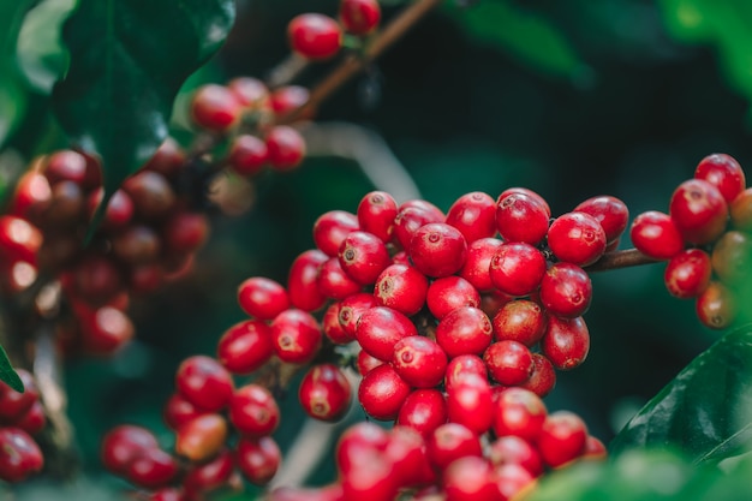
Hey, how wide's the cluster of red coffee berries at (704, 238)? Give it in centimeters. approx. 4.0 centimeters
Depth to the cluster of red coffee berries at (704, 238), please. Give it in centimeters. approx. 28.3 centimeters
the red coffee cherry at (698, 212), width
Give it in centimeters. approx. 1.3 centimeters
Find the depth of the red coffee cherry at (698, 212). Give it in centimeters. approx. 27.7 centimeters
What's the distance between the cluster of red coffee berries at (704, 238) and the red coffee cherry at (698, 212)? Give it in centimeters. approx. 0.9 centimeters
